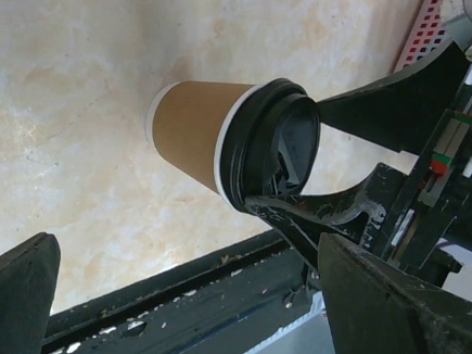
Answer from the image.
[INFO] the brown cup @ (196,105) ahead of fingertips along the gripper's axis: 16 cm
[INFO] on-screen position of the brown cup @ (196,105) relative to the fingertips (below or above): above
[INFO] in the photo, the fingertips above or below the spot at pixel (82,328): above
